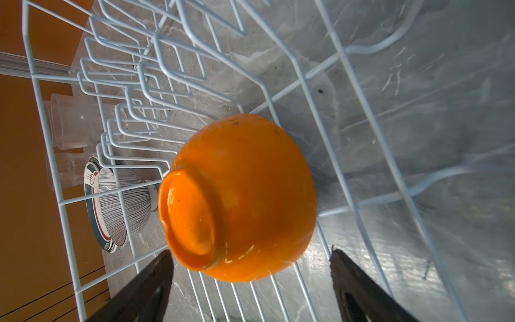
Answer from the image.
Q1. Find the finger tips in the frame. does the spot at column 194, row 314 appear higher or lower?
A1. lower

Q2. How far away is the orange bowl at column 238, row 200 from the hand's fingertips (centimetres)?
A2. 3.0 centimetres

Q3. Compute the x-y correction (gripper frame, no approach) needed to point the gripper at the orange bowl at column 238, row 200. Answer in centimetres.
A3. left: 0.5 centimetres, then up: 2.8 centimetres

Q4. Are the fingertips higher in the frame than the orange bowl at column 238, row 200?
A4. no

